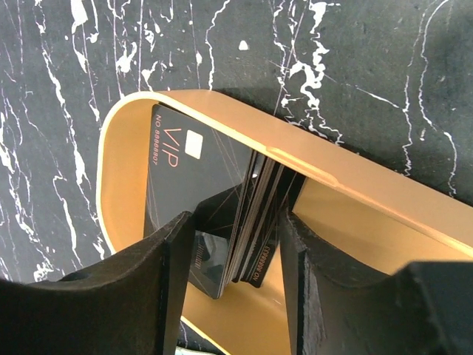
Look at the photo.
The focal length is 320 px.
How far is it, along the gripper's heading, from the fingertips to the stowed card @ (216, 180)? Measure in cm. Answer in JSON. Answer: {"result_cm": 0.5}
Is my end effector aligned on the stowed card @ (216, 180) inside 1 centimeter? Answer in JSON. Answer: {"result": false}
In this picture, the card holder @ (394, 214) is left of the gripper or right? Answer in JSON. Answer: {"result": "right"}
